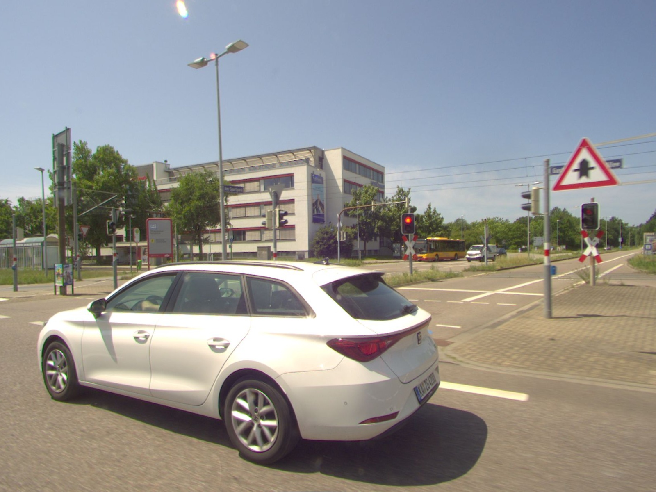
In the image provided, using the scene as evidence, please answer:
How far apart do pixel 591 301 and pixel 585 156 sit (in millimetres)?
7392

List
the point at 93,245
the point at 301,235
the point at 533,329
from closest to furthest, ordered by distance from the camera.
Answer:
1. the point at 533,329
2. the point at 301,235
3. the point at 93,245

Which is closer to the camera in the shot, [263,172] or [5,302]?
[5,302]

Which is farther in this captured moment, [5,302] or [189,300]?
[5,302]

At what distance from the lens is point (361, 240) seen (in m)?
61.3

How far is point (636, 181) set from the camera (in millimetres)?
5575

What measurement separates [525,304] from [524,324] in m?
3.53

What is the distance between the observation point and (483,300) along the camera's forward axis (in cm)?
1293

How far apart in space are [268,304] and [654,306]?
1189cm

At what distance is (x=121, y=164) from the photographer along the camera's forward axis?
54.9 metres

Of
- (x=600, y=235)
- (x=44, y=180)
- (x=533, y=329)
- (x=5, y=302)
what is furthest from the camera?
(x=44, y=180)

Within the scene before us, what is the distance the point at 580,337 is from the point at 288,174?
46734mm

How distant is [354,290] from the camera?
292 centimetres

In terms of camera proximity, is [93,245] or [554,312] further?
[93,245]

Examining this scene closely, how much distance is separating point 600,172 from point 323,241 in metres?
43.7

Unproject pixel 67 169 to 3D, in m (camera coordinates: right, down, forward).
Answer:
(-11.13, -3.14, 16.72)

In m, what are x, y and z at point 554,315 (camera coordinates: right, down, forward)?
(5.31, 1.57, 9.67)

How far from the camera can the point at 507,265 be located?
1226 inches

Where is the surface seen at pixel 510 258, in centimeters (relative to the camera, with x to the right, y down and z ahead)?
(1478, 103, 3344)

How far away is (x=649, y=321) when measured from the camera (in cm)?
882

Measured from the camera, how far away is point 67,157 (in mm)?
16677

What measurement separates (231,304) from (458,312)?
27.2 feet

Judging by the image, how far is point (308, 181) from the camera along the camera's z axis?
51.1 metres
